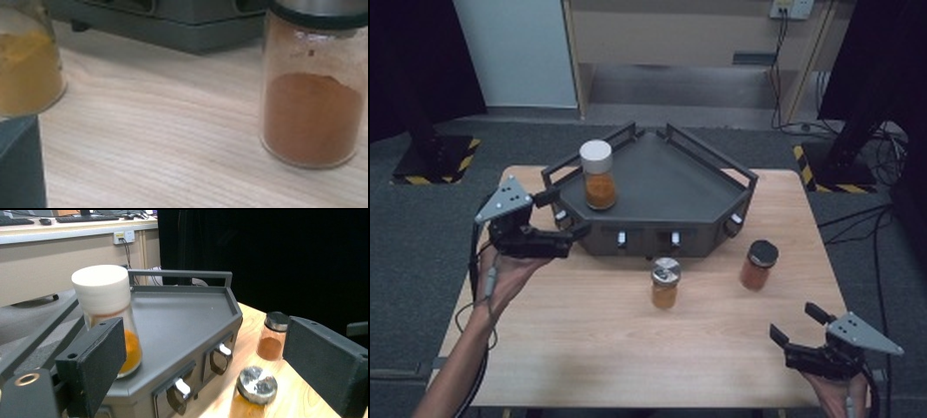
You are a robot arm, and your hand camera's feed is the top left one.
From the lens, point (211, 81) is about 34.5cm away.
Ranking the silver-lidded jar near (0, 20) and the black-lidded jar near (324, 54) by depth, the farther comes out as the silver-lidded jar.
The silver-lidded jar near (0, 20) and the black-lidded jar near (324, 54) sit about 20.2cm from each other.
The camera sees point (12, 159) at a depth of 8.0cm.
